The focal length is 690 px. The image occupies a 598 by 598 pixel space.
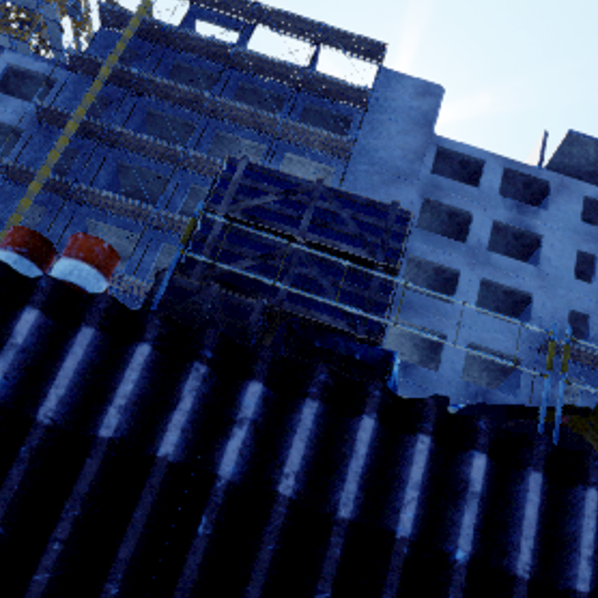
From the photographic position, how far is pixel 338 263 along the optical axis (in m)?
7.66

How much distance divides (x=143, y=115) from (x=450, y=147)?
17.4m

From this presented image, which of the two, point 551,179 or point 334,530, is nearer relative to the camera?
point 334,530

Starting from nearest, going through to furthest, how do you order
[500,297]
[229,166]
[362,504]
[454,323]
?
1. [362,504]
2. [229,166]
3. [454,323]
4. [500,297]

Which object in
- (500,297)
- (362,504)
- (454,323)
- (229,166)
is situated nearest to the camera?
(362,504)

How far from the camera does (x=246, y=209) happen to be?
26.0ft

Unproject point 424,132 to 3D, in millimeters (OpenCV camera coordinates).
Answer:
(7325, -9531, 41004)

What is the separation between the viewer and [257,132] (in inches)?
1546

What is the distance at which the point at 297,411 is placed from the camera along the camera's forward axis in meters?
5.76

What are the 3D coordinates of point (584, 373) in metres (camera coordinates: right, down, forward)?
(14.29, 3.79, 34.16)

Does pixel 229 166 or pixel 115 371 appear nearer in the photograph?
pixel 115 371

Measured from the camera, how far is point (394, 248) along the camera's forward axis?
7836 mm

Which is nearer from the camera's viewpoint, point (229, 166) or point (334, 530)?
point (334, 530)

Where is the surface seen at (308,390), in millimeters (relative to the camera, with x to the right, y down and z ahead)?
(85, 795, 5845)

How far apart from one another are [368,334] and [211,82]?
125 ft

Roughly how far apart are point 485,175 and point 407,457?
36537mm

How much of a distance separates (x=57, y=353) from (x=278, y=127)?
32.8 meters

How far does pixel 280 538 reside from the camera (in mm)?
5198

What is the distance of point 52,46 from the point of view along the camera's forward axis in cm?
5943

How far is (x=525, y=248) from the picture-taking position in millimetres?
40268

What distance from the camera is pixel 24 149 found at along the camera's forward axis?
120ft

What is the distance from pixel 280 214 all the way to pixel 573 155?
134 feet

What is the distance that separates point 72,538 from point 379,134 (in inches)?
1482
